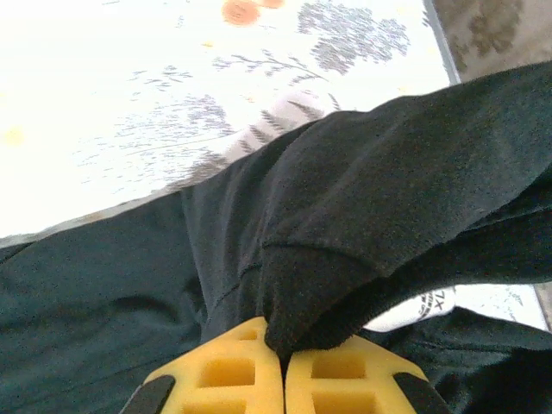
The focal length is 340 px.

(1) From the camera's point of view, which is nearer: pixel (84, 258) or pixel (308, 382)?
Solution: pixel (308, 382)
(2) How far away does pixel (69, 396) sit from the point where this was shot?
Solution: about 251 millimetres
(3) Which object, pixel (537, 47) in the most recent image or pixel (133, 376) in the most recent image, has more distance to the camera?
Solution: pixel (537, 47) in the most recent image
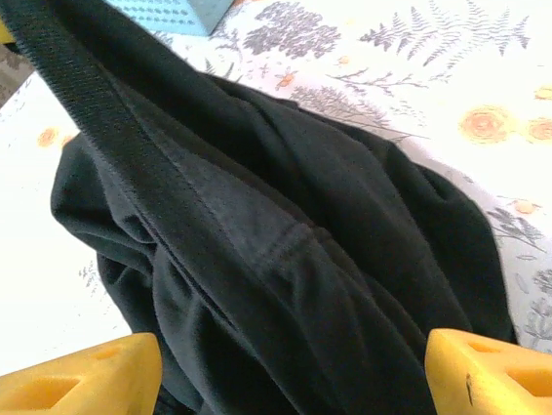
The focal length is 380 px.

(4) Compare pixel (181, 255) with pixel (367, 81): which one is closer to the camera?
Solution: pixel (181, 255)
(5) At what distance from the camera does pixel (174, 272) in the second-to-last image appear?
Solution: about 279 millimetres
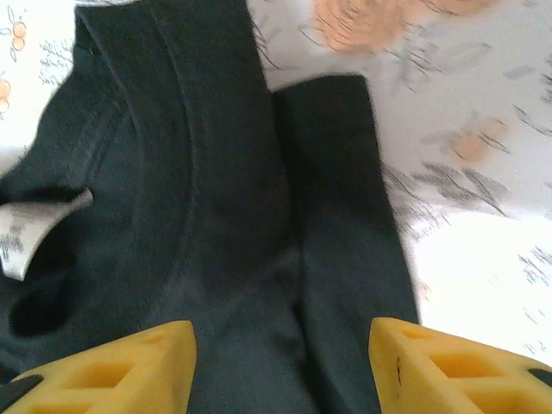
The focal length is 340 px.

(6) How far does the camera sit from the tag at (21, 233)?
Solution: about 129 millimetres
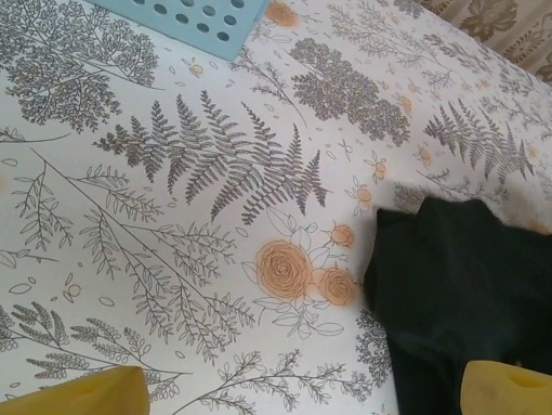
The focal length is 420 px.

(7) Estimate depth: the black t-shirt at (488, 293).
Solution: about 253 millimetres
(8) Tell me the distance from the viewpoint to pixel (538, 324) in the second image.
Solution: about 232 millimetres
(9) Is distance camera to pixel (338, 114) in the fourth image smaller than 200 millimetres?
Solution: no
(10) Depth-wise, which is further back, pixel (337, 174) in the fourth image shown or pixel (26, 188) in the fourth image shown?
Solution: pixel (337, 174) in the fourth image shown
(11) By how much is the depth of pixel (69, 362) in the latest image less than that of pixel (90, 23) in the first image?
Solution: 109 millimetres
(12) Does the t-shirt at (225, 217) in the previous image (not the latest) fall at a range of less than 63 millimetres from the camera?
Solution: no
